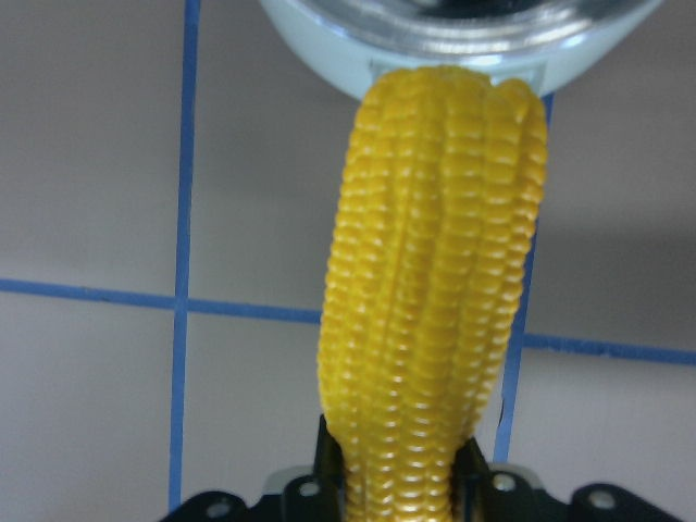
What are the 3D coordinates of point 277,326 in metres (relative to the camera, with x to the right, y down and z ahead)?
(-0.053, 0.047, 0.354)

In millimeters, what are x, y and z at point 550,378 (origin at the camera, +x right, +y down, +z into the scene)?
(134, 80, 340)

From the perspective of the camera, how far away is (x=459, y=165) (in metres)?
0.109

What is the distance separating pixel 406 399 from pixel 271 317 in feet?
0.806

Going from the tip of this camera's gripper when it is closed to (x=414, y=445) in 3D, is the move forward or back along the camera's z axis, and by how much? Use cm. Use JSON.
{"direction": "back", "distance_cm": 4.0}

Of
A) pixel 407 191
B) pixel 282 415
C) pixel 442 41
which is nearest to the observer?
pixel 407 191

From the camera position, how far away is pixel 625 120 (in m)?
0.313

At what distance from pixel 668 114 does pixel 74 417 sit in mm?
461

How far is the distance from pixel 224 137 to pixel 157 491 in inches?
10.56

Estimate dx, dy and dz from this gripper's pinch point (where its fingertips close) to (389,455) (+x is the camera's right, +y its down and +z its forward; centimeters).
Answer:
(-0.3, -1.2, -4.1)

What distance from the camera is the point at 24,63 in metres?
0.346

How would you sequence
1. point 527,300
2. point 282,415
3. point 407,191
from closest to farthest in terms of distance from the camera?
point 407,191
point 527,300
point 282,415

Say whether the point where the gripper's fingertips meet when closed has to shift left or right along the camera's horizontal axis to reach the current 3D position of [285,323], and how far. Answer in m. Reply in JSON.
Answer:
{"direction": "left", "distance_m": 0.059}

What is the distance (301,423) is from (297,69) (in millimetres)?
245

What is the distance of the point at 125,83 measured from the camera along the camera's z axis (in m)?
0.341

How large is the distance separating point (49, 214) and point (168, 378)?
0.145 metres

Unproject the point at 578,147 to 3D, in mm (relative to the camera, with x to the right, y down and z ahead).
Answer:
(143, -71, 318)

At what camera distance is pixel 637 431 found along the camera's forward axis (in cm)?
33.9

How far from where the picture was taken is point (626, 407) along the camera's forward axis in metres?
0.337

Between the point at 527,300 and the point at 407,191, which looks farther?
the point at 527,300

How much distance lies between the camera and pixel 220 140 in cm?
34.0

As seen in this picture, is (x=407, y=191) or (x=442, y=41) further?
(x=442, y=41)

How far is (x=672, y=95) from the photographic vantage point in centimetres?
30.9

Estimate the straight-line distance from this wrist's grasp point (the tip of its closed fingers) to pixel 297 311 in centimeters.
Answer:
19.8

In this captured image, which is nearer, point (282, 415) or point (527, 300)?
point (527, 300)

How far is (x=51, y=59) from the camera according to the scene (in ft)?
1.128

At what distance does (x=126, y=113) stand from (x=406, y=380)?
0.310 meters
